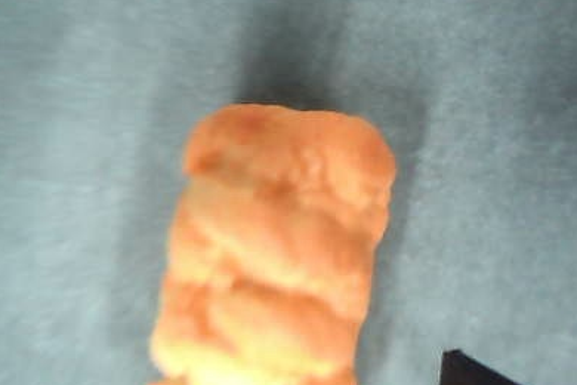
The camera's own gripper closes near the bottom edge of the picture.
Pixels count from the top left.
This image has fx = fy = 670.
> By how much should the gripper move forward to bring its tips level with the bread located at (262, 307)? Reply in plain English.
The remaining forward travel before the fingers are even with the bread located at (262, 307) is 4.0 centimetres.
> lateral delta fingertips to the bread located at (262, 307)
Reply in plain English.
The sideways correction needed to align the end effector with the bread located at (262, 307) is 1.6 centimetres to the right.
